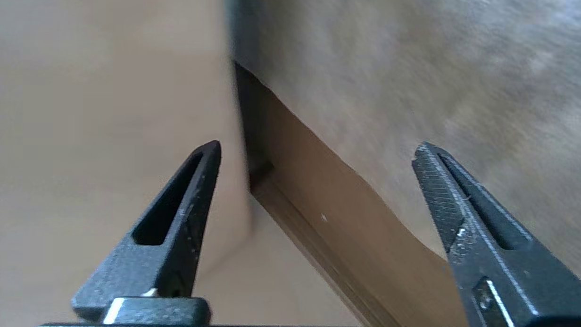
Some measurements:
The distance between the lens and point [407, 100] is 345 mm.
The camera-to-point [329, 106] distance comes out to 477 mm.
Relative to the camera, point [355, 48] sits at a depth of 365 mm.
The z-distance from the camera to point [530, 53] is 226 mm.
